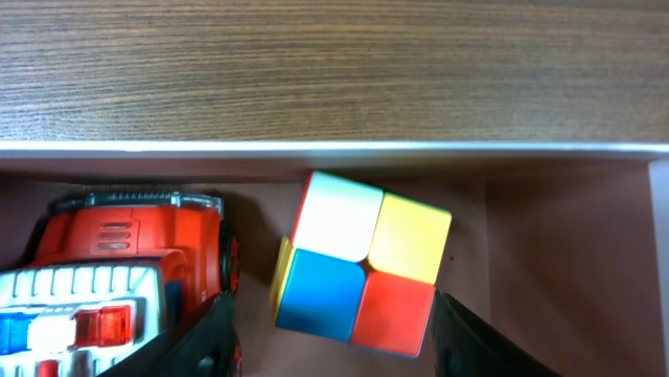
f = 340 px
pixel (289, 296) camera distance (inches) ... 4.1
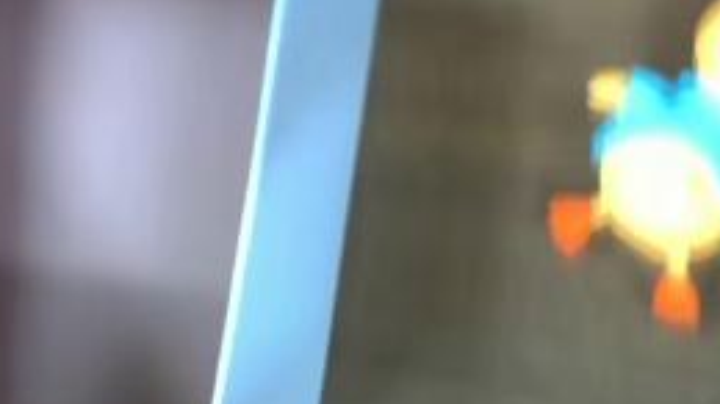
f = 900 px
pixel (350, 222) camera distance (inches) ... 13.3
